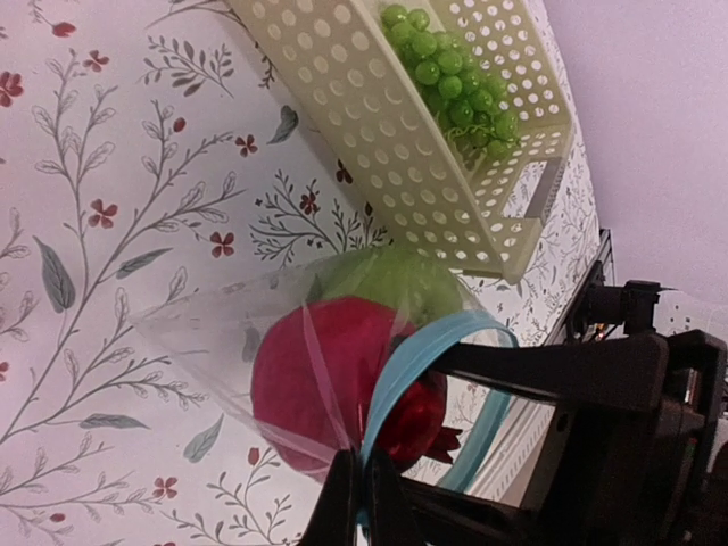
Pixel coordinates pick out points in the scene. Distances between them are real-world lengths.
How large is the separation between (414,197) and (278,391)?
13.7cm

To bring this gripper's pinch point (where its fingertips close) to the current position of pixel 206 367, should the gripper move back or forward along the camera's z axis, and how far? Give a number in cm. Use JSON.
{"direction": "forward", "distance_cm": 8.8}

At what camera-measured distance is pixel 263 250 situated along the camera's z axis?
0.202 metres

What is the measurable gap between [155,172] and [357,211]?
0.126 meters

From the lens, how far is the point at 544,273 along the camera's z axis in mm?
442

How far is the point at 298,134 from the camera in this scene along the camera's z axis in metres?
0.215

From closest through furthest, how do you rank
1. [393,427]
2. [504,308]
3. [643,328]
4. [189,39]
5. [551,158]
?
[393,427] < [189,39] < [551,158] < [504,308] < [643,328]

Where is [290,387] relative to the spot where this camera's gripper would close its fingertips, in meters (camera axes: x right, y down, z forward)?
(-0.022, -0.015, 0.019)

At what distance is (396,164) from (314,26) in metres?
0.084

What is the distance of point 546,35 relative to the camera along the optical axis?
496mm

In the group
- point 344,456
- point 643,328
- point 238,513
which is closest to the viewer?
point 344,456

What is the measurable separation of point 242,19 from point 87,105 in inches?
3.84

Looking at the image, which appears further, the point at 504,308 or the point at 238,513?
the point at 504,308

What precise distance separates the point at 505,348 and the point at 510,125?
9.43 inches

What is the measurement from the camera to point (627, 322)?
19.09 inches

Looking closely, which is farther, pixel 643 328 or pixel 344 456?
pixel 643 328

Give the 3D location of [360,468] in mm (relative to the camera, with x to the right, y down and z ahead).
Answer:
(0, 48, 86)

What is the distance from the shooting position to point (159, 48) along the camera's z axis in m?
0.158

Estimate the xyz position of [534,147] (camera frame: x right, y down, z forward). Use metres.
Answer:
(0.154, -0.107, 0.310)

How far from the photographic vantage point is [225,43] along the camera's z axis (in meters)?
0.181

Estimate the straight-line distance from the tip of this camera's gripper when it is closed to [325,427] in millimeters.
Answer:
14

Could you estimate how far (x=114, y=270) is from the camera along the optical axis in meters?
0.152

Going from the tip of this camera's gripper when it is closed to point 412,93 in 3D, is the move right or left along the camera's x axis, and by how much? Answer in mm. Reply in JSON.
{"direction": "right", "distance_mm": 22}

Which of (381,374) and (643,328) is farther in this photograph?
(643,328)

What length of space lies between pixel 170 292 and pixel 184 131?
0.261ft

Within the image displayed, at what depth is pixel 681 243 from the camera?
23.00 inches

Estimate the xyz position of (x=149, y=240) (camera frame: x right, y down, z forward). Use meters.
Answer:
(-0.098, -0.013, 0.163)
